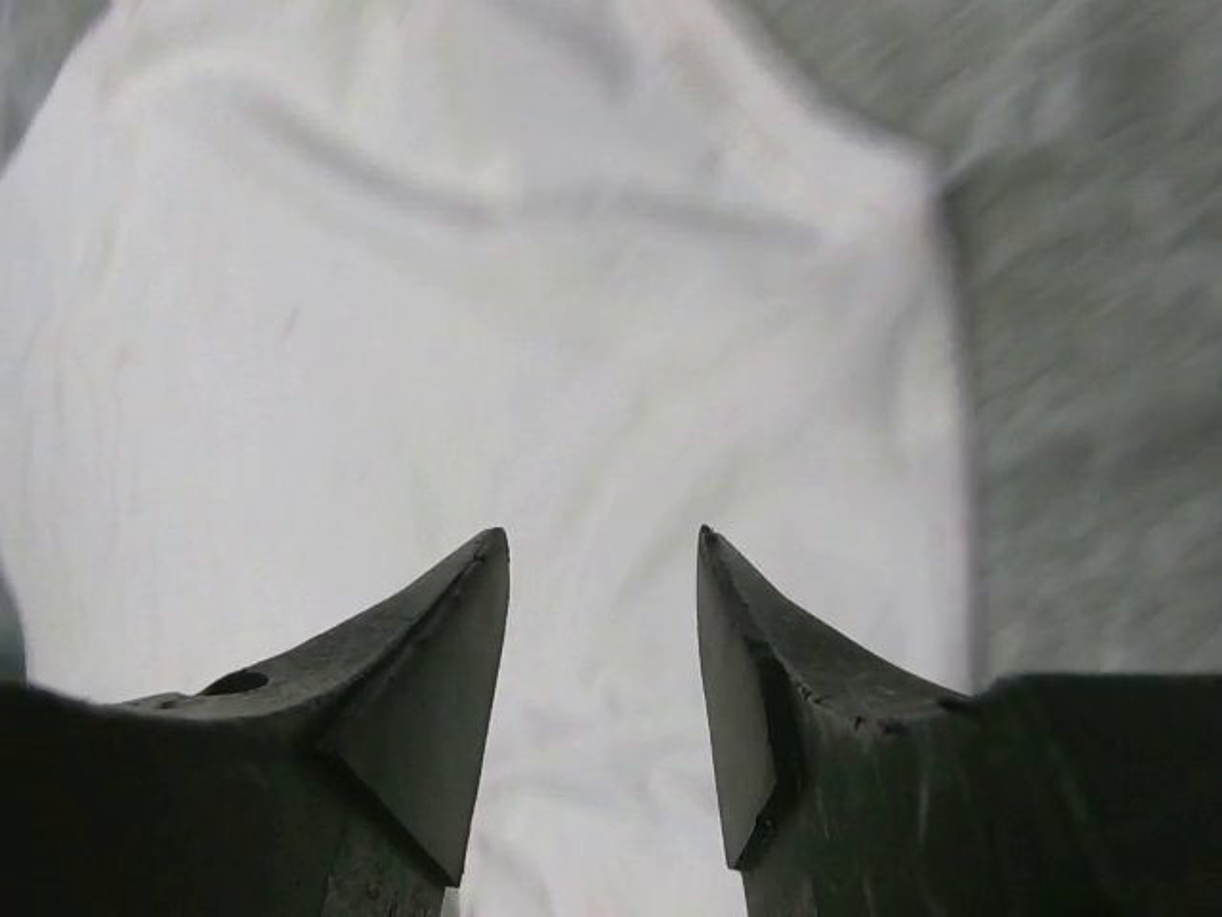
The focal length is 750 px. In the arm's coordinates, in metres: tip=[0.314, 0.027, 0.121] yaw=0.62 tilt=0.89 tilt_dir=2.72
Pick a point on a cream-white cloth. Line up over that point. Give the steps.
Cream-white cloth: pixel (375, 281)
Going straight down, the gripper lands at: (799, 470)
Gap right in the picture ~ -0.195 m
Gap up in the picture ~ 0.069 m
Picture right, in the arm's axes = (cos(yaw), sin(yaw)) = (cos(0.62), sin(0.62)) = (0.814, 0.581)
Picture up, in the arm's axes = (-sin(yaw), cos(yaw)) = (-0.581, 0.814)
Move = gap right * picture right + gap up * picture up = -0.195 * (0.814, 0.581) + 0.069 * (-0.581, 0.814) = (-0.199, -0.057) m
Goal = tip + move = (0.314, 0.027) + (-0.199, -0.057) = (0.115, -0.030) m
Distance to move = sqrt((-0.199)**2 + (-0.057)**2) = 0.207 m
Lined up already (within 0.02 m)? 0.207 >= 0.02, so no
